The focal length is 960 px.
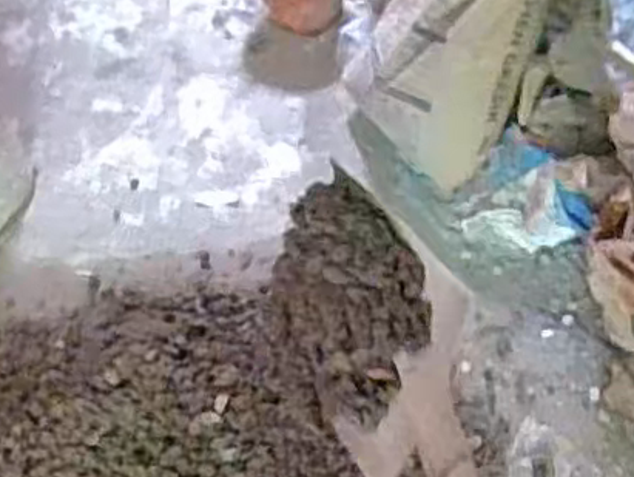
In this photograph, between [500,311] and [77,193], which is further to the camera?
[77,193]

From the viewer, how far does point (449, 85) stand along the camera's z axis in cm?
160.7

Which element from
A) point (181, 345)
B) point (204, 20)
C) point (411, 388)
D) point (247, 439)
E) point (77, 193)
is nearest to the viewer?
point (411, 388)

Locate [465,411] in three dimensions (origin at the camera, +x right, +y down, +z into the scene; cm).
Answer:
(22.8, 26.6, 145.9)

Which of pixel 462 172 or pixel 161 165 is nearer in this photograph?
pixel 462 172

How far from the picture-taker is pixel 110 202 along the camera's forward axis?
6.003 ft

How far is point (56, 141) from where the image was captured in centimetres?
192.4

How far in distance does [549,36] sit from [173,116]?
0.745 meters

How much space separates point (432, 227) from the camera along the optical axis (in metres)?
1.677

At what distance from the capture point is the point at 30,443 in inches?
56.74

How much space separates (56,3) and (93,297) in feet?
2.447

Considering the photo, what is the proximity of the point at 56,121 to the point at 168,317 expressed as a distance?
0.546 metres

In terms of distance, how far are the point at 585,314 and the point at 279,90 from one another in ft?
2.453

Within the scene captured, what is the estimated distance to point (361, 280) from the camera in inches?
36.22

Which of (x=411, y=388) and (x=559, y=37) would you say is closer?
(x=411, y=388)

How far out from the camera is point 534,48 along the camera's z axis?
1.563 metres

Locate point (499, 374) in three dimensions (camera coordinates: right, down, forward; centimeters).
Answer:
(28.7, 21.5, 149.6)

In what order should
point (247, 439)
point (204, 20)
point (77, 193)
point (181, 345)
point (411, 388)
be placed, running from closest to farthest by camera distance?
point (411, 388) → point (247, 439) → point (181, 345) → point (77, 193) → point (204, 20)

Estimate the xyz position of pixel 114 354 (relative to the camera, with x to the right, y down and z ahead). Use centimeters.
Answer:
(-30.9, 18.1, 153.5)

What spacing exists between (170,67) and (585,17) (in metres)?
0.855

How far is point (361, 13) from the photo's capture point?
1.949 metres

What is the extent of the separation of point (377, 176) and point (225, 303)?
361 millimetres

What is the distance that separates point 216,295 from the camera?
5.384ft
